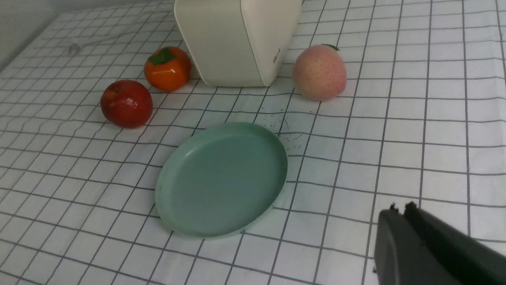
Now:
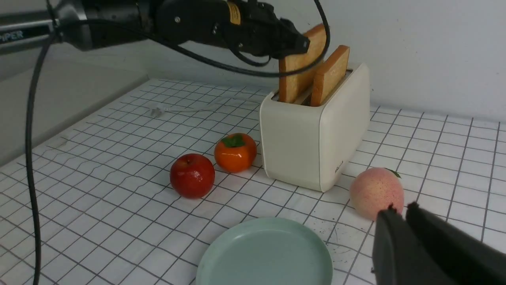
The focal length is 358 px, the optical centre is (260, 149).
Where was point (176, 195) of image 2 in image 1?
[117, 128]
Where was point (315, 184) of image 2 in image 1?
[257, 80]
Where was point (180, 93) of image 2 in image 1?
[96, 21]
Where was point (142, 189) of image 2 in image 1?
[80, 131]
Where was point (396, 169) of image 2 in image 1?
[336, 44]
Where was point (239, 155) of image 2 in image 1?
[172, 70]
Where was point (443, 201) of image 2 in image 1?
[386, 64]
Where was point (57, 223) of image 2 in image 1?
[1, 188]
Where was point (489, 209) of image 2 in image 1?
[431, 60]
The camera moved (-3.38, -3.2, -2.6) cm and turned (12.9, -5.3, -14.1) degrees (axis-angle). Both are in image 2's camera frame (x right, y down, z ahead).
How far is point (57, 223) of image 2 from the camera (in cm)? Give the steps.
Match in image 1: (1, 188)
Lens distortion: small
Corrected for the turn = (1, 188) rotated by (-12.9, 5.3, 14.1) degrees = (30, 207)
Parallax in x = 30 − 57 = -27 px
Pixels from centre = 30 − 260 = -230 px
Depth = (focal length × move right − pixels from centre × move ahead) ÷ parallax = (358 × (-3.38) − (-230) × (-2.6)) ÷ (-27) = (-1210.04 − 598) ÷ (-27) = -1808.04 ÷ (-27) = 67.0 cm
